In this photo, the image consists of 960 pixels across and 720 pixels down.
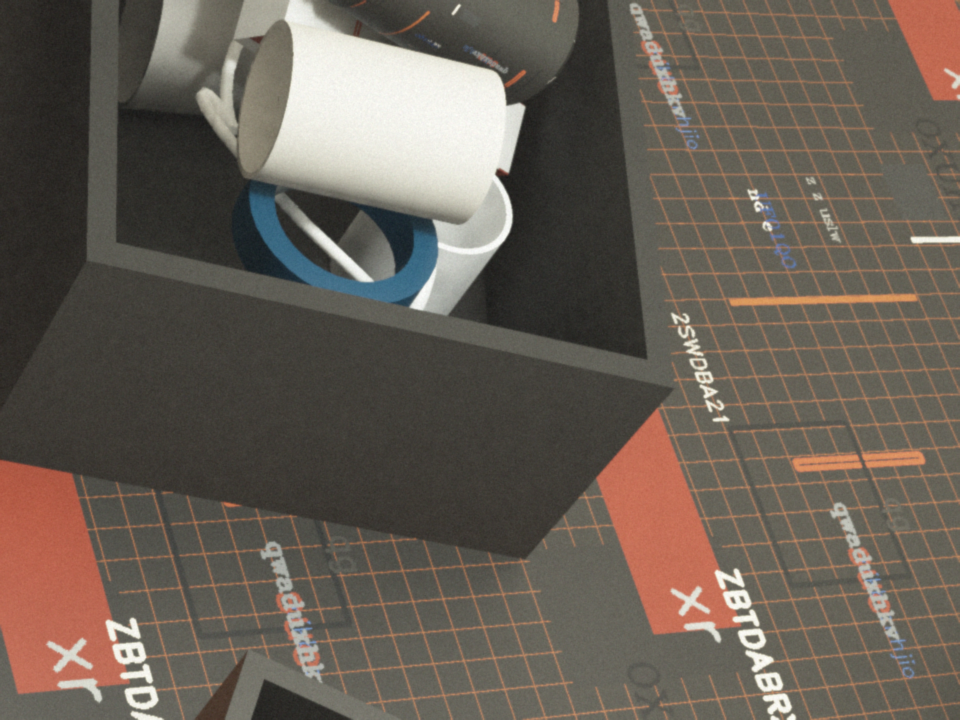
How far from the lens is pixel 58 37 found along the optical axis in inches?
58.30

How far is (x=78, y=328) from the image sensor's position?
1.386 metres

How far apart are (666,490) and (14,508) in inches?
15.00

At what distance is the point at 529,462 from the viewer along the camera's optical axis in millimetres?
1503

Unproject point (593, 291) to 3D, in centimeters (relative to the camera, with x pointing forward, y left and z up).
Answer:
(153.4, -5.8, 3.5)

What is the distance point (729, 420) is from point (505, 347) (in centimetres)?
30.9

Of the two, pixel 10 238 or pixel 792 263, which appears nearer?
pixel 10 238

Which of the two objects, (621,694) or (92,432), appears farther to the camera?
(621,694)

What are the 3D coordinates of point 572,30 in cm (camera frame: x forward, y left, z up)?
(154.9, -4.8, 17.1)

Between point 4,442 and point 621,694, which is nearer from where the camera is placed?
point 4,442

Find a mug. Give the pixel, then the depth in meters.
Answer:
(370, 123), 1.437 meters

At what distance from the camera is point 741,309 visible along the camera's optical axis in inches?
69.05

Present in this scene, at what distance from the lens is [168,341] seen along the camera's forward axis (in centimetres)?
139.8

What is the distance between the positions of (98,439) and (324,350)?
0.131 metres

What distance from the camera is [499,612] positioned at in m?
1.553

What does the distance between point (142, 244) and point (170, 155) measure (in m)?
0.067

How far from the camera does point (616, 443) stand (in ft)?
4.898

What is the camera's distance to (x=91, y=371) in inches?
55.69
